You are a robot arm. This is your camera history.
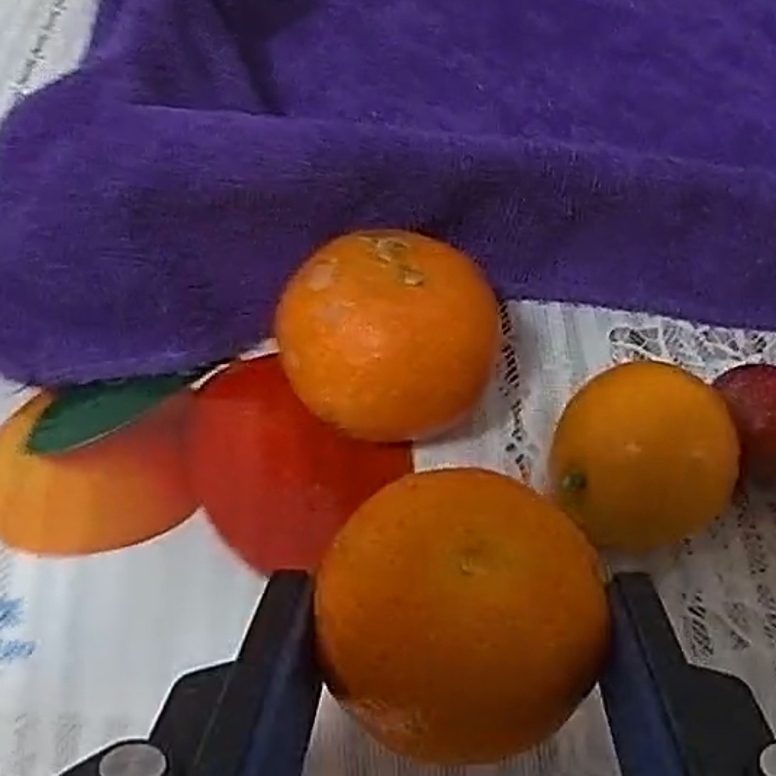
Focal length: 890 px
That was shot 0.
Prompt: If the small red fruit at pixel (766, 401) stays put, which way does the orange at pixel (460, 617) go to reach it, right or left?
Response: right

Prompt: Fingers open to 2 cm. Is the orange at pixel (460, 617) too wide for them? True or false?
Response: true

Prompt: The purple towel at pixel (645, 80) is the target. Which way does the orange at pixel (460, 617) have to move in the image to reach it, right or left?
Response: right

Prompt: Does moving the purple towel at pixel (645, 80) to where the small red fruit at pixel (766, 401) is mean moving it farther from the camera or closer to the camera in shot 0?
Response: closer

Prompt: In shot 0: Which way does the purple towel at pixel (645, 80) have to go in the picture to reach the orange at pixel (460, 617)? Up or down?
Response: down

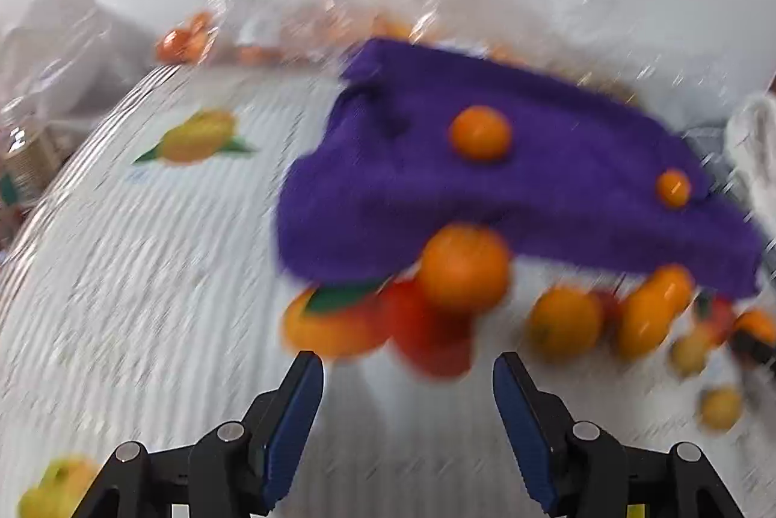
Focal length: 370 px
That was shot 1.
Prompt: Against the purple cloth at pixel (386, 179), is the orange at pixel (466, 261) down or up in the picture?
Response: down

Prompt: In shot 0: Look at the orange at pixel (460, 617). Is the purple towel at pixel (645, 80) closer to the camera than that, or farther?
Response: farther

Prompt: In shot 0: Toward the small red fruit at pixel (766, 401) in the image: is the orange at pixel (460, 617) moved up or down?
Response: up

